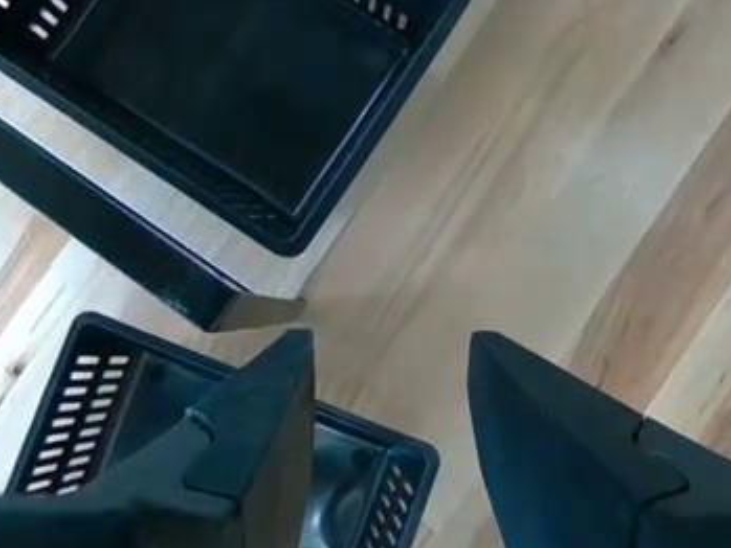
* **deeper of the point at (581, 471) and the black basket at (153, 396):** The black basket at (153, 396).
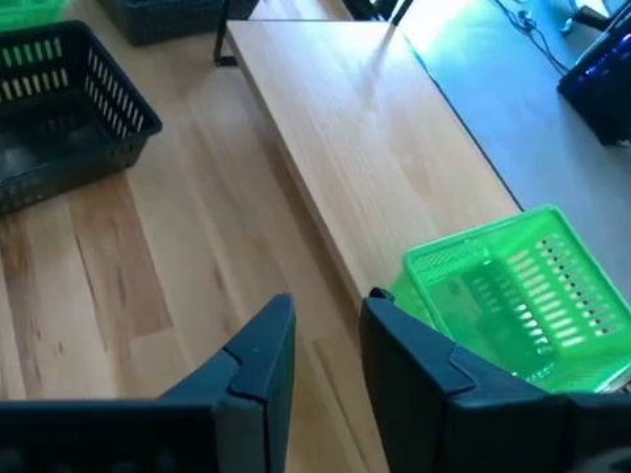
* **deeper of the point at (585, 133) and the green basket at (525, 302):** The point at (585, 133).
